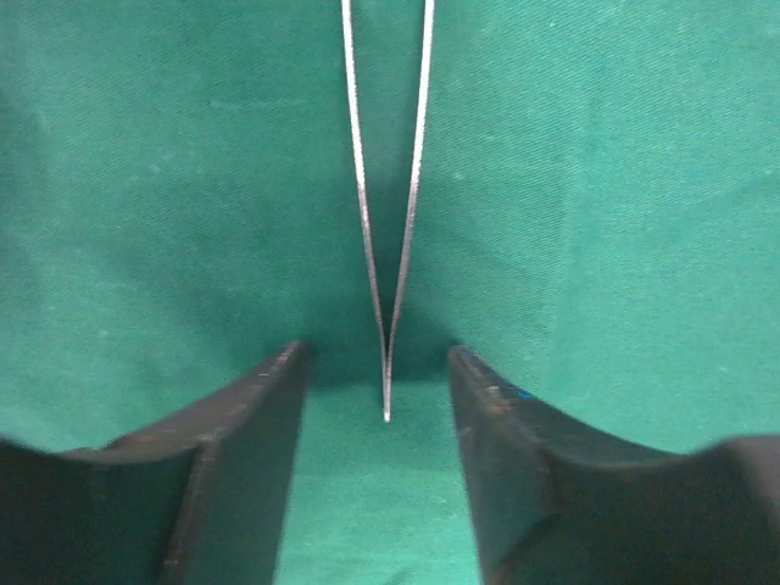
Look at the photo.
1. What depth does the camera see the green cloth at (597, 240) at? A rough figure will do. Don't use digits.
one hundred thirty-one millimetres
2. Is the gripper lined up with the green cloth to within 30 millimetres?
no
